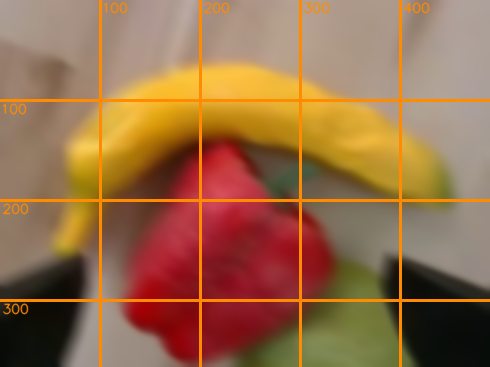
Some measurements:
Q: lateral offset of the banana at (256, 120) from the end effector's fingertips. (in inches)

0.4 to the right

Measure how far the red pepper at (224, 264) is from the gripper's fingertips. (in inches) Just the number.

1.6

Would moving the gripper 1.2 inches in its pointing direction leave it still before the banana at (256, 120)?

yep

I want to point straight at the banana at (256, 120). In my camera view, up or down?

up

